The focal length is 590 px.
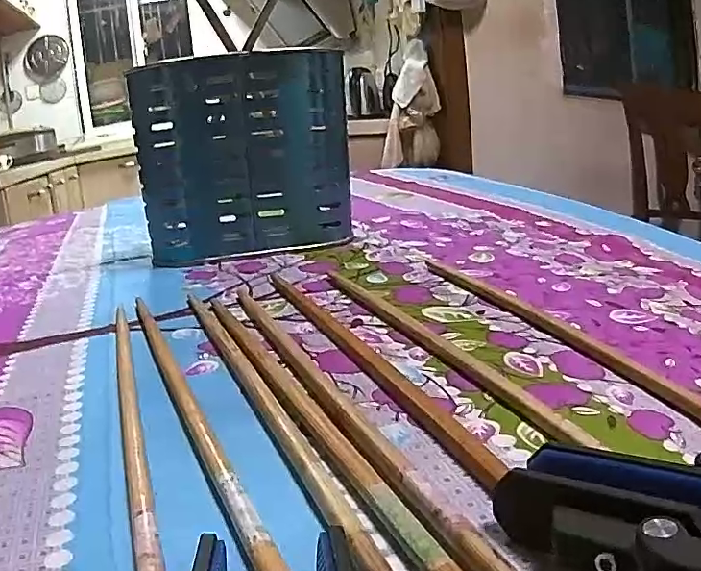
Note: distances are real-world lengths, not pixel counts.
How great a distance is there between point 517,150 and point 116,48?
2766 mm

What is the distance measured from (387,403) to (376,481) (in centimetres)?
5.3

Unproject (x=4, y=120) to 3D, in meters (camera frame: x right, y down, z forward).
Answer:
(-2.020, -1.090, 3.050)

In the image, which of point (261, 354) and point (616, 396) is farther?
point (261, 354)

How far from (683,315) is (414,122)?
150.9cm

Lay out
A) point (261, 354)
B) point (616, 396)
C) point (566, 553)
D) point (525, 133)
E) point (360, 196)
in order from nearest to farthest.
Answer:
1. point (566, 553)
2. point (616, 396)
3. point (261, 354)
4. point (360, 196)
5. point (525, 133)

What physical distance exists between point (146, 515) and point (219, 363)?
0.101 m

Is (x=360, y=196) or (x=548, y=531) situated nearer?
(x=548, y=531)

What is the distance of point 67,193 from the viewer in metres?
2.576

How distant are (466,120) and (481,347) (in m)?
1.530

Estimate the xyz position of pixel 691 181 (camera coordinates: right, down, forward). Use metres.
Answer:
(1.247, -0.428, 1.886)

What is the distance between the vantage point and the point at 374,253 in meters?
0.396

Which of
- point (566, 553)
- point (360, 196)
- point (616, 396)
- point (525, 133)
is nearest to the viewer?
point (566, 553)

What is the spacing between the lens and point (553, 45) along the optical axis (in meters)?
1.708

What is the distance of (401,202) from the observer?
0.590m

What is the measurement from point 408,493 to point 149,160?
31.1cm

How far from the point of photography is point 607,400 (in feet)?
0.639

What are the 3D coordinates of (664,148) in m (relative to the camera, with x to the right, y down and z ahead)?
(1.117, -0.525, 1.864)

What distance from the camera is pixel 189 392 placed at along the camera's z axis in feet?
0.670

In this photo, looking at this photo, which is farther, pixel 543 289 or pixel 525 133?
pixel 525 133

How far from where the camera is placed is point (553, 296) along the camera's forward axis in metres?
0.301

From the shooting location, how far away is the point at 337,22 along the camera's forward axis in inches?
92.53

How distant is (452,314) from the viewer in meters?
0.278
